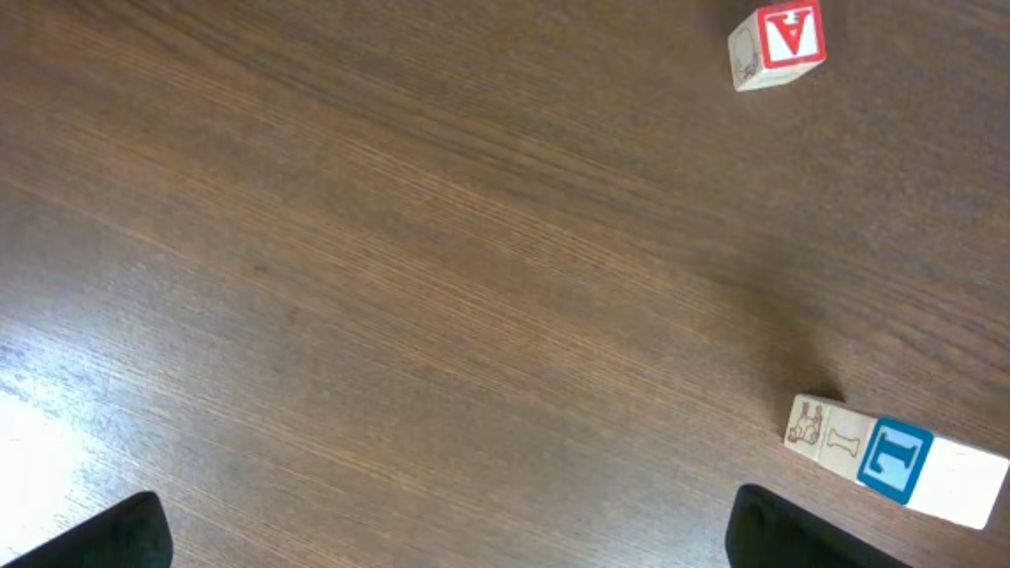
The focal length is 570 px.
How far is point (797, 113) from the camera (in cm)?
30.1
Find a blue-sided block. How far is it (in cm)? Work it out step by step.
Location: (899, 443)
Opposite edges: (880, 493), (907, 424)
Size in pixels = √((907 − 880)² + (493 − 424)²) = 74 px
Real size ≈ 3.1 cm
Depth = focal length × real size ÷ size in pixels = 570 × 3.1 ÷ 74 = 23.9 cm
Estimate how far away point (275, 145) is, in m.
0.310
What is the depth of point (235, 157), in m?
0.311
